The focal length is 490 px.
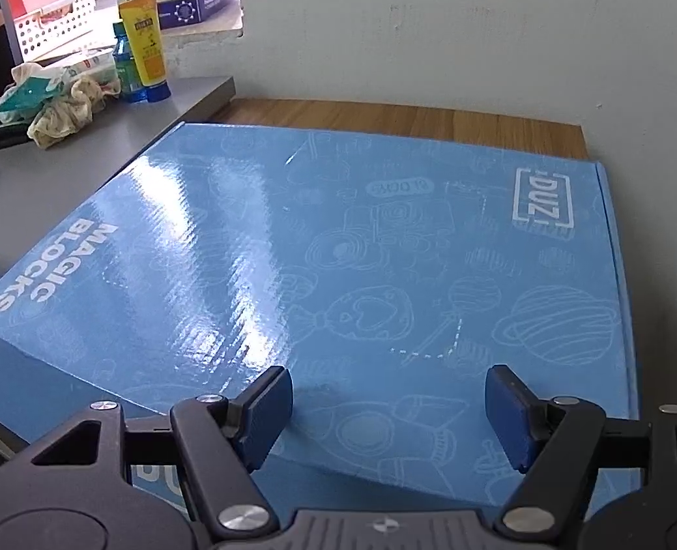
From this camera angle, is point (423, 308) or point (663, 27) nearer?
point (423, 308)

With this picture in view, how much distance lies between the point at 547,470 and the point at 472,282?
16.1cm

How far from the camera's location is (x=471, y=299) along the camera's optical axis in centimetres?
21.5

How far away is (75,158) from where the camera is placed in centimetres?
42.6

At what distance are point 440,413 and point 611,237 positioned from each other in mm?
147

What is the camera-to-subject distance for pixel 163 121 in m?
0.459

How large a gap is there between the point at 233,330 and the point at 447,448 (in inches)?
4.16

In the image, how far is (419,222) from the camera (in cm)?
25.9

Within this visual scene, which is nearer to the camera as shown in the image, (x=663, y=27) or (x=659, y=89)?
(x=663, y=27)

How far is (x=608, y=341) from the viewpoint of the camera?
7.31 inches

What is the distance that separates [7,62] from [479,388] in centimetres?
81.0

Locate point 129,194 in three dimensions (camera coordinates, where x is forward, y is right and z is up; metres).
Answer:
(0.310, -0.144, 0.054)

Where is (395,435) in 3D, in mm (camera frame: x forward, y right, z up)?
(169, 20, -58)

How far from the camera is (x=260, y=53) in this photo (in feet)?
1.752

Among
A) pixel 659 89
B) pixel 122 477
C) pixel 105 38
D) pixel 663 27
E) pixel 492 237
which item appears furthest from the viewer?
pixel 105 38

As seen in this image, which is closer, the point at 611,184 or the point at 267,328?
the point at 267,328

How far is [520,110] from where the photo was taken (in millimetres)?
480

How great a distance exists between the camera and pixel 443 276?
0.227 metres

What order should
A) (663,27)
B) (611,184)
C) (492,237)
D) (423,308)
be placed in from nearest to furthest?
(423,308) → (492,237) → (663,27) → (611,184)

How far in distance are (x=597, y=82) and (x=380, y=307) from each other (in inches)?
15.26

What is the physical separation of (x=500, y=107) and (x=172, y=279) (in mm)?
399

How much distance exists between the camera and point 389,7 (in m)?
0.453

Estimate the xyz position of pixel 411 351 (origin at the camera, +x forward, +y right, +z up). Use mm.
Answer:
(197, 29, -31)
